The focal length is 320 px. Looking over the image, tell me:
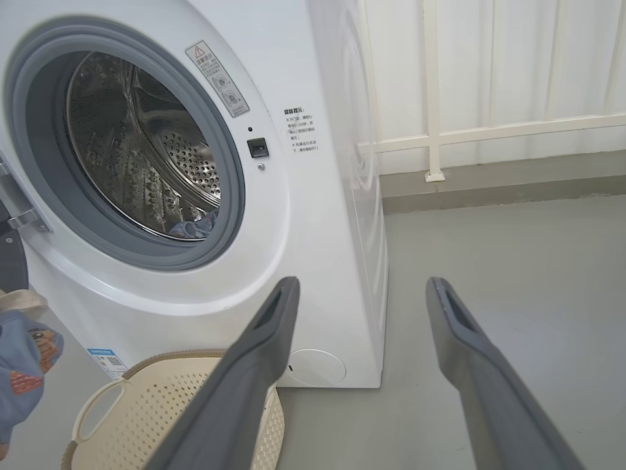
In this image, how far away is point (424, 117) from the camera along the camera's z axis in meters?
1.056

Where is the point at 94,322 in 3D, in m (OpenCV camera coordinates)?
(-0.379, 0.154, 0.599)

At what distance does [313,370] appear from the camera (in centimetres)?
54.4

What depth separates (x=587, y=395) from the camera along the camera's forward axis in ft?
1.476

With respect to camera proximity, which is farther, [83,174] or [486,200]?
[486,200]

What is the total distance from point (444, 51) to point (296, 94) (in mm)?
884

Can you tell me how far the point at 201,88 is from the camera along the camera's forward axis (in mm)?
363

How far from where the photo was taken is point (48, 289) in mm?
578

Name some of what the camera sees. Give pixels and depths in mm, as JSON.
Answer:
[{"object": "white railing", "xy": [523, 128], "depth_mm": 992}]

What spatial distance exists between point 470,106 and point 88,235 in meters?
1.096

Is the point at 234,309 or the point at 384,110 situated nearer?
the point at 234,309

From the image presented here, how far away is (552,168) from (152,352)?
51.53 inches

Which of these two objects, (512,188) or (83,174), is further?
(512,188)

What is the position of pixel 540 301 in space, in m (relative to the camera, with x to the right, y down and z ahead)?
(0.496, 0.146, 0.643)

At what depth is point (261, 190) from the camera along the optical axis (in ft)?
1.352

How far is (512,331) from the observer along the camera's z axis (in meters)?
0.596

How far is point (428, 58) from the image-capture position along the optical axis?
0.939 m

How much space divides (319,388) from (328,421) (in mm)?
65
